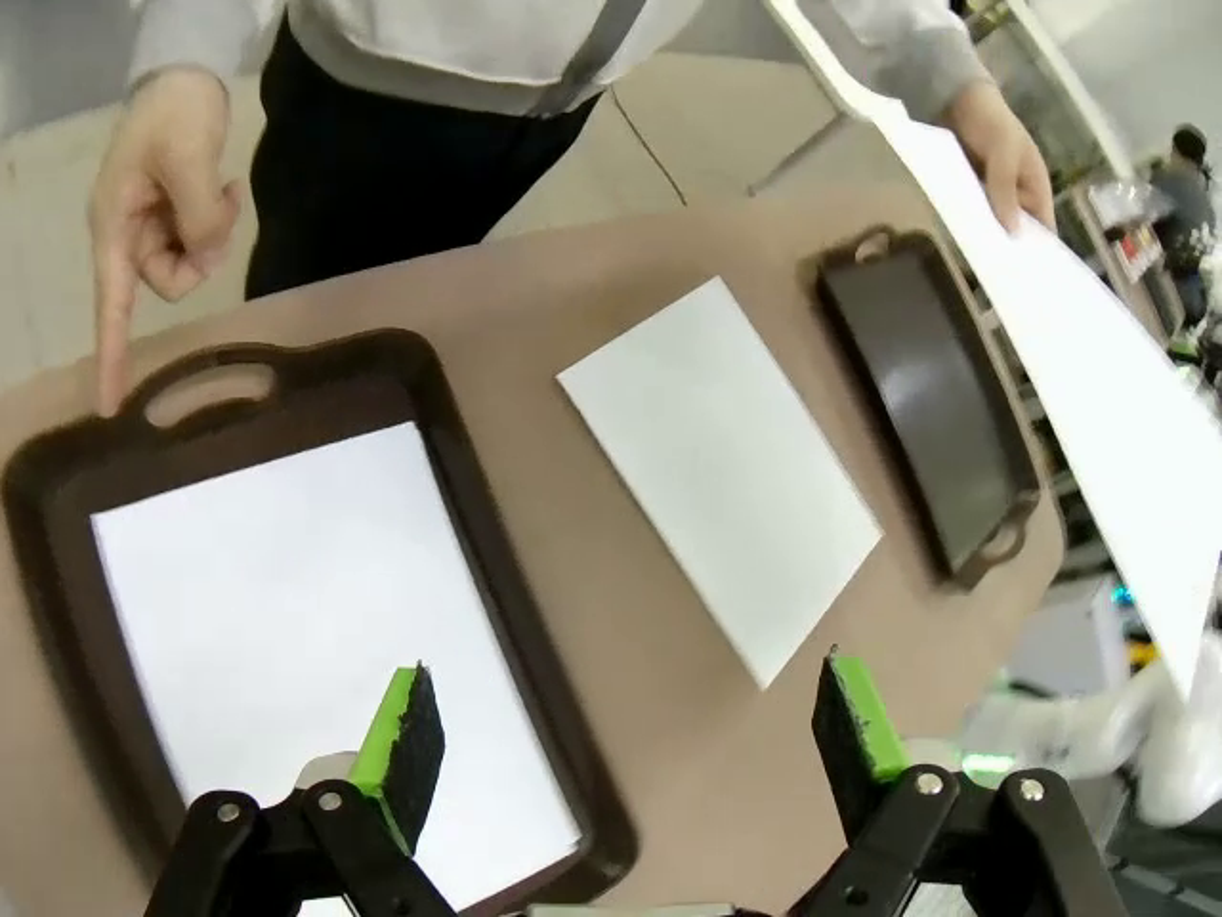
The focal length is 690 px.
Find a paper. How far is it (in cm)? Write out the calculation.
Position in the image: (701, 425)
Edge pixels: (637, 325), (824, 612)
Size in the image = √((824 − 637)² + (612 − 325)²) = 343 px
Physical size ≈ 29.9 cm
Depth = focal length × physical size ÷ size in the image = 690 × 29.9 ÷ 343 = 60.1 cm
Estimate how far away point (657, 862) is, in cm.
45.3
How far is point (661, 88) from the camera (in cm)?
209.2
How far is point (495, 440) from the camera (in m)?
0.464
